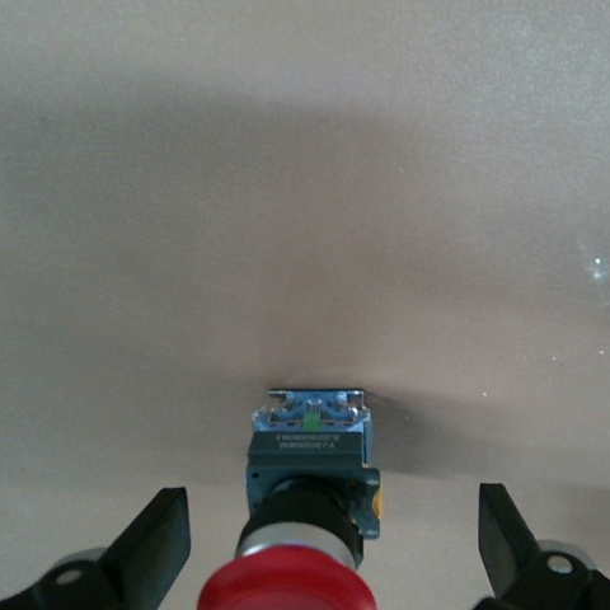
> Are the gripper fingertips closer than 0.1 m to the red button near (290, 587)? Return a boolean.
True
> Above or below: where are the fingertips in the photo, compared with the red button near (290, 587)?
Above
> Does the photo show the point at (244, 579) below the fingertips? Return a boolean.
True
